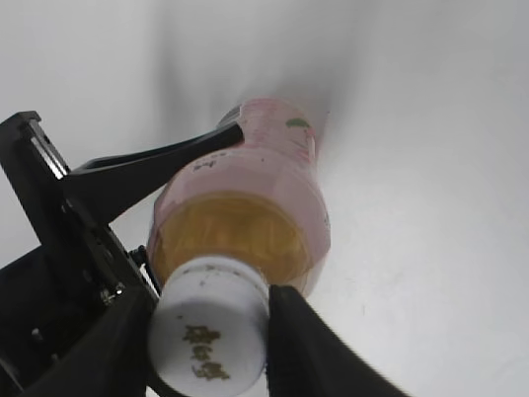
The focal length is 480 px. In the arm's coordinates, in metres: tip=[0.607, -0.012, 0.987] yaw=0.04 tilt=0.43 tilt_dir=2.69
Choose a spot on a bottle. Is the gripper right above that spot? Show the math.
Bottle: pixel (243, 211)
Spot straight below the gripper: (211, 320)
Offset right in the picture: about -0.001 m
Offset up in the picture: about 0.022 m
Picture right, in the arm's axes = (cos(yaw), sin(yaw)) = (cos(0.04), sin(0.04)) = (0.999, 0.040)
Picture up, in the arm's axes = (-sin(yaw), cos(yaw)) = (-0.040, 0.999)
Move = offset right * picture right + offset up * picture up = -0.001 * (0.999, 0.040) + 0.022 * (-0.040, 0.999) = (-0.002, 0.022) m
Target = tip + move = (0.607, -0.012) + (-0.002, 0.022) = (0.605, 0.010) m
Distance to move = sqrt((-0.002)^2 + 0.022^2) = 0.022 m
Lined up (within 0.02 m)? 0.022 >= 0.02, so no
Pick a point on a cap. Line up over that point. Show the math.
Cap: pixel (208, 341)
Spot straight below the gripper: (211, 320)
Offset right in the picture: about 0.003 m
Offset up in the picture: about 0.000 m
Picture right, in the arm's axes = (cos(yaw), sin(yaw)) = (cos(0.04), sin(0.04)) = (0.999, 0.040)
Picture up, in the arm's axes = (-sin(yaw), cos(yaw)) = (-0.040, 0.999)
Move = offset right * picture right + offset up * picture up = 0.003 * (0.999, 0.040) + 0.000 * (-0.040, 0.999) = (0.003, 0.000) m
Target = tip + move = (0.607, -0.012) + (0.003, 0.000) = (0.610, -0.012) m
Distance to move = sqrt(0.003^2 + 0.000^2) = 0.003 m
Lined up to begin with (within 0.02 m)? 0.003 < 0.02, so yes
